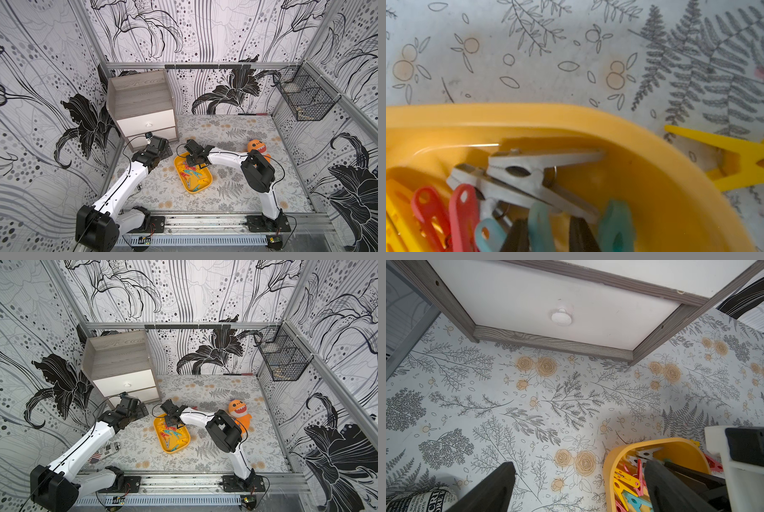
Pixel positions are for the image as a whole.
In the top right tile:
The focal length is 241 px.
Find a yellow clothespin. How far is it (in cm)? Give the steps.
Pixel: (746, 161)
Edge pixels: (732, 189), (739, 139)
Apparent span = √((739 − 732)² + (189 − 139)²) = 50 px
Actual span ≈ 2.0 cm
Distance from the camera = focal length × actual span ÷ apparent span = 241 × 2.0 ÷ 50 = 9.6 cm
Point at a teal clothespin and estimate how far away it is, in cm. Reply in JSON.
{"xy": [543, 237], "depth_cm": 9.3}
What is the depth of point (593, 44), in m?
0.124
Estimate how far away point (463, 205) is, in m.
0.104
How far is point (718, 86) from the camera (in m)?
0.115
